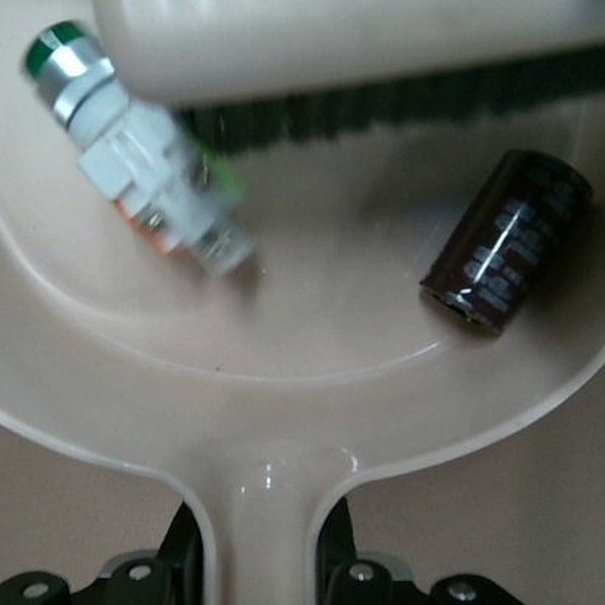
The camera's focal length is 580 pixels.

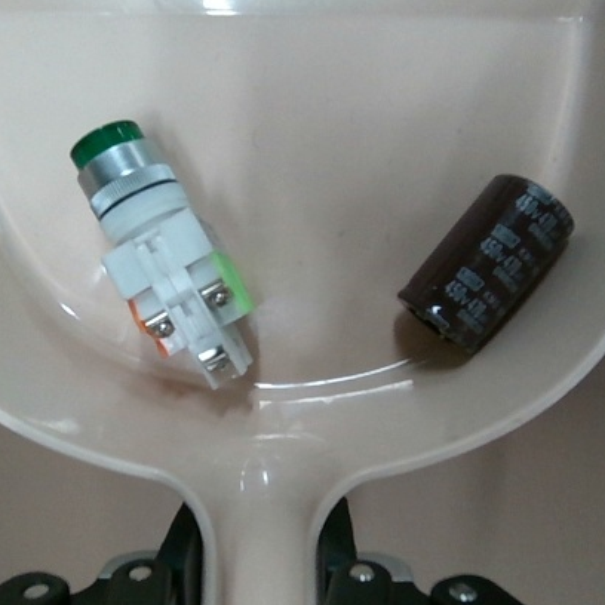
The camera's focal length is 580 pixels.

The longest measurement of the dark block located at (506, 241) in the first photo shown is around 55 mm.
